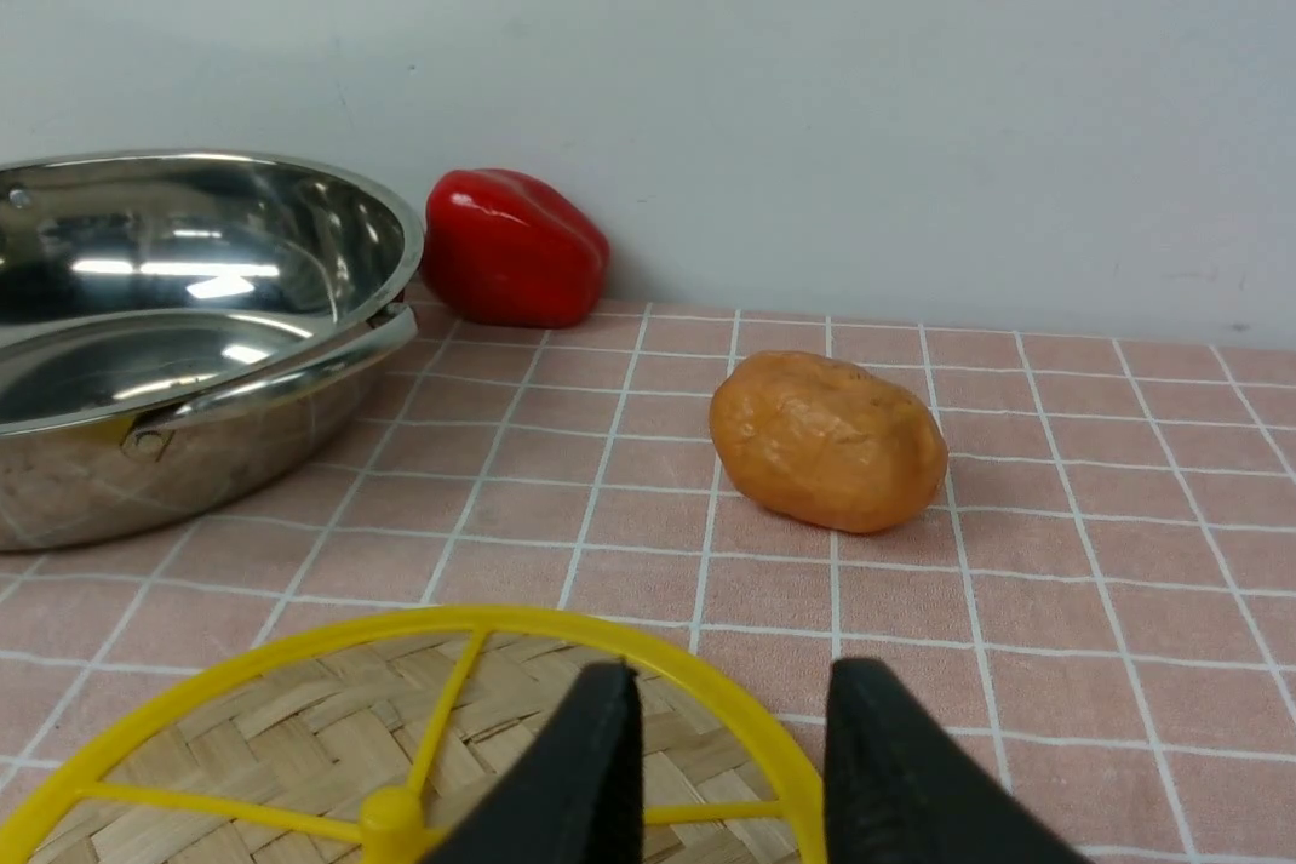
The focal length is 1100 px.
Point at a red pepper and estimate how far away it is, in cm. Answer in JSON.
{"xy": [514, 250], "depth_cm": 49.6}
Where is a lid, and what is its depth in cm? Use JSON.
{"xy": [300, 715], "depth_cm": 30.3}
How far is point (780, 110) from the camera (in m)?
0.498
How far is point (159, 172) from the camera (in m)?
0.505
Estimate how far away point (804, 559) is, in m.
0.382
